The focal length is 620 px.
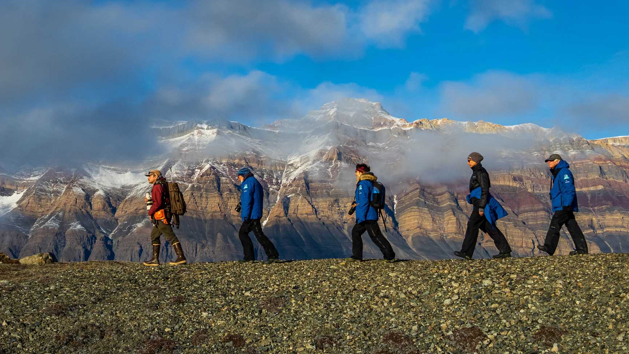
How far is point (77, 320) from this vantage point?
15800 millimetres

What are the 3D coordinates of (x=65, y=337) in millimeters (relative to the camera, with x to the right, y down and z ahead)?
(-5941, 3838, 14847)

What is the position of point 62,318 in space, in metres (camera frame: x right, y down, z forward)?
(-6.44, 3.62, 15.90)

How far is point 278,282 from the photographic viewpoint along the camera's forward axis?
1879 centimetres

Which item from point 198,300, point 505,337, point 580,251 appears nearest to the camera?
point 505,337

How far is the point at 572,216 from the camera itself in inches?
811

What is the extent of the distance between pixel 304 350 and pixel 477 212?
8.86 metres

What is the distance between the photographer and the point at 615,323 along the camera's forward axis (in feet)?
45.5

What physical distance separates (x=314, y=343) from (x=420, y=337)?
2485mm

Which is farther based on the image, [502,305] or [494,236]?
[494,236]

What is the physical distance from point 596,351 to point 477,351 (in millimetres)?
2424

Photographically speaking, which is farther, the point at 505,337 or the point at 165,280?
the point at 165,280

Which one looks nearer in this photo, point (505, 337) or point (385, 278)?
point (505, 337)

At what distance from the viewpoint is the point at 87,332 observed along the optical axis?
15158 mm

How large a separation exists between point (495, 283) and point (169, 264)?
1191cm

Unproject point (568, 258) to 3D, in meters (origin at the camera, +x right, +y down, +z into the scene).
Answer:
(7.73, 2.48, 18.84)

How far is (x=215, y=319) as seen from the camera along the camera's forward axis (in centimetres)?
1597

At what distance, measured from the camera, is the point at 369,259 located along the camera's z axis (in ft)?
71.7

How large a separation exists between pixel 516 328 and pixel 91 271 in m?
14.3

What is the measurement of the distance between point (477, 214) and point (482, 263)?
6.45ft

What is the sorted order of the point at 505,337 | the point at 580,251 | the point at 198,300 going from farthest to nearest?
the point at 580,251
the point at 198,300
the point at 505,337

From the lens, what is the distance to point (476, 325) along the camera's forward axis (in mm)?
14720

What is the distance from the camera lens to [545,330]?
1403 centimetres
